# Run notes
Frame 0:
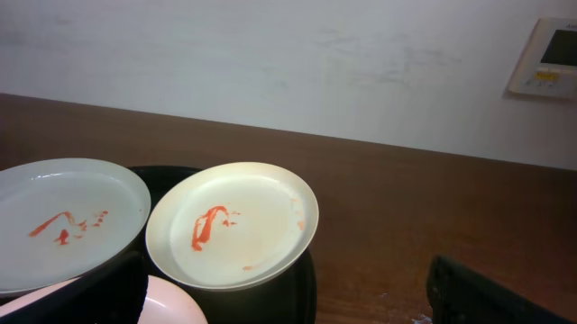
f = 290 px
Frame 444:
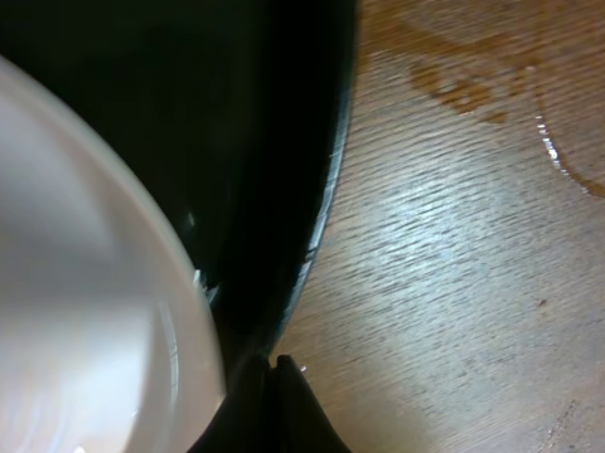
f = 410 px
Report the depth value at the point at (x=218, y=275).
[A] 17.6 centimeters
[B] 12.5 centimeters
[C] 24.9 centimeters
[B]
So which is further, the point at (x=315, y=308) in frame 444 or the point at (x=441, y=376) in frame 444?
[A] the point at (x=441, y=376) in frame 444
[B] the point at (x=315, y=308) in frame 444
[A]
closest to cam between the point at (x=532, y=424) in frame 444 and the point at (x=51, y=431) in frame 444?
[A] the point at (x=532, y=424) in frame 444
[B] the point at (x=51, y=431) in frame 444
[B]
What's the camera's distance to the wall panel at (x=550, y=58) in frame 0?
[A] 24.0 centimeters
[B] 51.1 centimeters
[B]
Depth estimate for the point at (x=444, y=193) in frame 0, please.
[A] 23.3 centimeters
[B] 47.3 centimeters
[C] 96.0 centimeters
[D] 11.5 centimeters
[B]
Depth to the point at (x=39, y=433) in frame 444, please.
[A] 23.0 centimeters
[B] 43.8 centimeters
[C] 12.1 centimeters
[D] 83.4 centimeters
[C]
